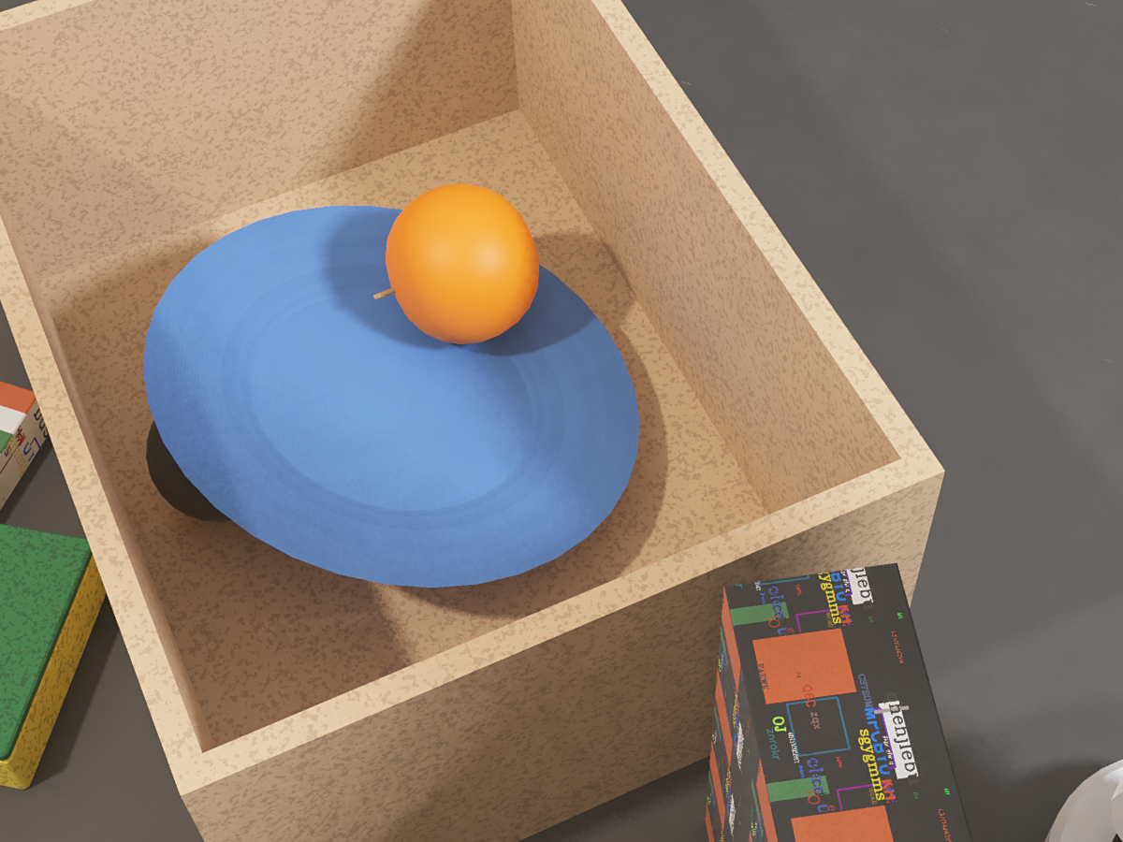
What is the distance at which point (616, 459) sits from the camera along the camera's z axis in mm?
863

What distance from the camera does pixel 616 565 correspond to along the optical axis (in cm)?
86.3

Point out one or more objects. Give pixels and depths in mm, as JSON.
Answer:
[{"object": "plate", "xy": [384, 409], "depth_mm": 860}]

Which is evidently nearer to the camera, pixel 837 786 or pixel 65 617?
pixel 837 786

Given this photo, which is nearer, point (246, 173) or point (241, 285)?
point (241, 285)

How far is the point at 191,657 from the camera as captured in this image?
84.3 cm

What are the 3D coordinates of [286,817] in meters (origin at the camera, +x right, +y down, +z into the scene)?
(-0.101, 0.145, 0.676)

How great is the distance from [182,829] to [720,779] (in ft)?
0.803

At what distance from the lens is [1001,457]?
89.2cm

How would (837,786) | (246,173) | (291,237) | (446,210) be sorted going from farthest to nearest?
(246,173), (291,237), (446,210), (837,786)

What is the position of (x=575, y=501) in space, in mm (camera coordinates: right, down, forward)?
(6, 37, 841)

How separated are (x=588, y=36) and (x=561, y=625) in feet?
1.060

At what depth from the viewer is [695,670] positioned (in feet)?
2.404

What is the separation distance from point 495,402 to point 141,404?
183 millimetres

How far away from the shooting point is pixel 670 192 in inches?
32.76

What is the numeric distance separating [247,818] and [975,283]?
0.486m

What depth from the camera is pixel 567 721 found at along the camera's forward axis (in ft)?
2.355

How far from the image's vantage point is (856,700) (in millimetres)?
596
